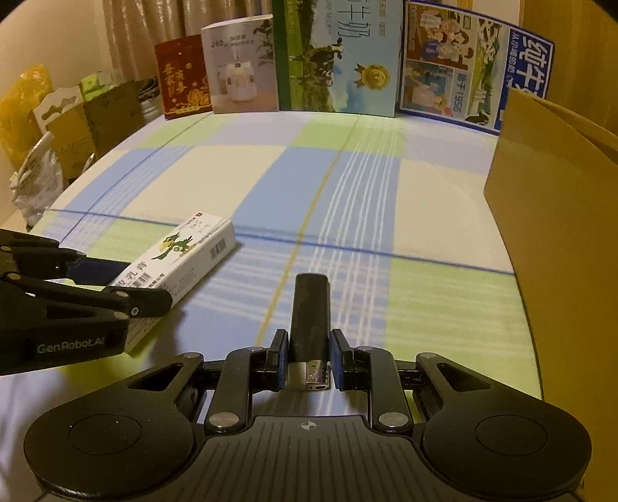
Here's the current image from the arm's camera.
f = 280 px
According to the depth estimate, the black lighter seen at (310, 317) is 15.4cm from the camera.
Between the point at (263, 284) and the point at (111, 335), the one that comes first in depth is the point at (111, 335).
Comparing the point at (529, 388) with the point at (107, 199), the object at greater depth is the point at (107, 199).
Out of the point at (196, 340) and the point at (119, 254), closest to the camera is the point at (196, 340).
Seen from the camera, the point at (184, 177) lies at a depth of 32.0cm.
